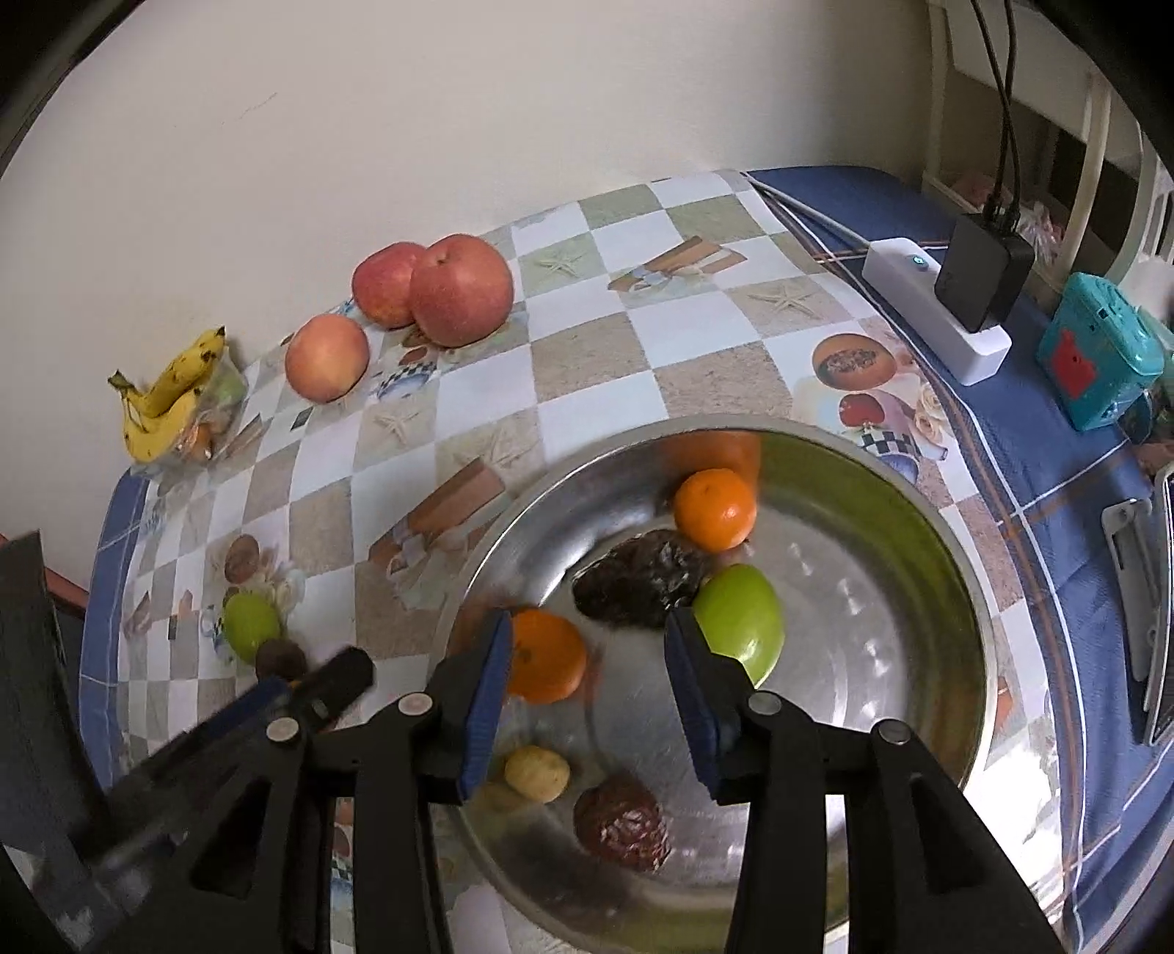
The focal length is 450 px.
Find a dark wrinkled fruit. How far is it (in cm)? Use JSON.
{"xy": [640, 578], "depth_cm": 17.1}
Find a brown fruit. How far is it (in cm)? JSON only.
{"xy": [622, 820], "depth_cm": 13.4}
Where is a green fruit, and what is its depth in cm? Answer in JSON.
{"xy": [742, 615], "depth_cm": 15.2}
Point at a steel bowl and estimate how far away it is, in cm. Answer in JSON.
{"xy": [947, 558], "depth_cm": 13.9}
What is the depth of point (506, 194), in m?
0.345
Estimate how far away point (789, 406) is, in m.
0.210
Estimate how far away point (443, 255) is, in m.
0.264
